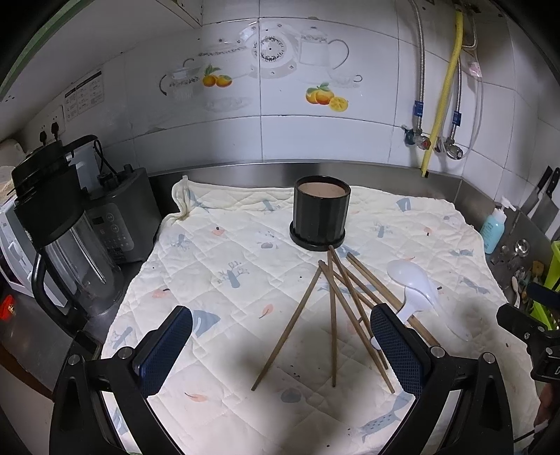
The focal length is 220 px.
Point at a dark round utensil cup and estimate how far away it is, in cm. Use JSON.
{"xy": [329, 201], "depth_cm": 33.9}
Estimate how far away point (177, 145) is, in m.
0.438
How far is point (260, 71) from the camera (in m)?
0.350
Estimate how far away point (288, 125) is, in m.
0.435
